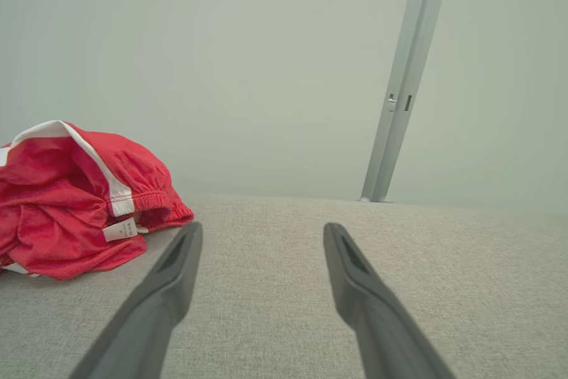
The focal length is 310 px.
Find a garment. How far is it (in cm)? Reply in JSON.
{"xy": [73, 180], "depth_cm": 28.5}
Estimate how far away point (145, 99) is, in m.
0.675
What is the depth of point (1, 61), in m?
0.632
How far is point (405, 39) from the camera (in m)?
0.627
